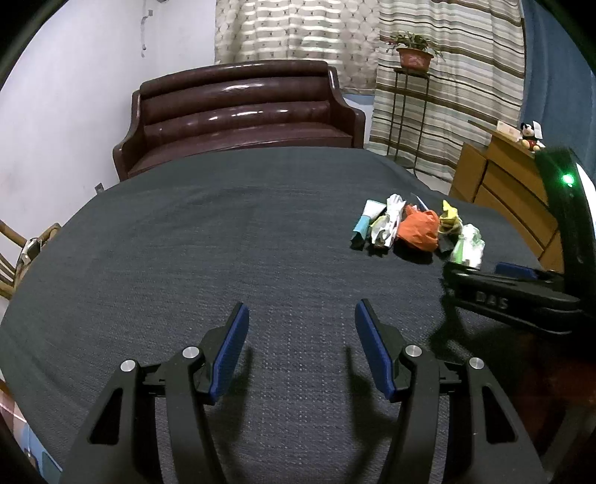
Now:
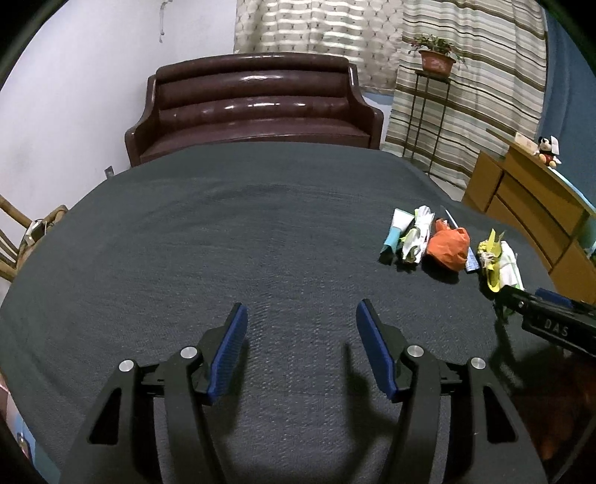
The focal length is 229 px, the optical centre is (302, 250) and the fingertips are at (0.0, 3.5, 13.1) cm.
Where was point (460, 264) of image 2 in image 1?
[430, 243]
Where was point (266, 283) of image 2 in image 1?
[240, 273]
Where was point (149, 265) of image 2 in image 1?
[138, 266]
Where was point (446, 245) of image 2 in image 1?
[414, 226]
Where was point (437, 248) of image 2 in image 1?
[406, 230]
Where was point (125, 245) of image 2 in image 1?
[116, 251]
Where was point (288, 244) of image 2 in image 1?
[261, 238]
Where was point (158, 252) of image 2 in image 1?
[145, 254]
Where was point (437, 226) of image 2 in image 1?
[407, 211]
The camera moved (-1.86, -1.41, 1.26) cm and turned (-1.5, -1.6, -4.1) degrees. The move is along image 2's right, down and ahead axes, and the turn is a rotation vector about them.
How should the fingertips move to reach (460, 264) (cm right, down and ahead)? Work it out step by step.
In image 1: (430, 243)
Lens distortion: too large to triangulate
Depth by eye ≈ 16.3 cm
Right of the camera ≈ 13.7 cm
Down from the camera ≈ 1.2 cm
Offset = (right, down, depth) - fingertips = (13.7, 1.2, 16.3) - (0.0, 3.5, 13.1) = (13.7, -2.3, 3.2) cm
If I closed now, would that point be between the fingertips? no
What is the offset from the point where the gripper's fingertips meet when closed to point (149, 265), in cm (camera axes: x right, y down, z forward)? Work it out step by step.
In image 1: (138, 266)
Lens distortion: too large to triangulate
Depth by eye ≈ 17.1 cm
Right of the camera ≈ -13.6 cm
Down from the camera ≈ 1.3 cm
Offset = (right, down, depth) - fingertips = (-13.6, 1.3, 17.1) - (0.0, 3.5, 13.1) = (-13.6, -2.2, 4.0) cm
If I closed now, would that point be between the fingertips? no
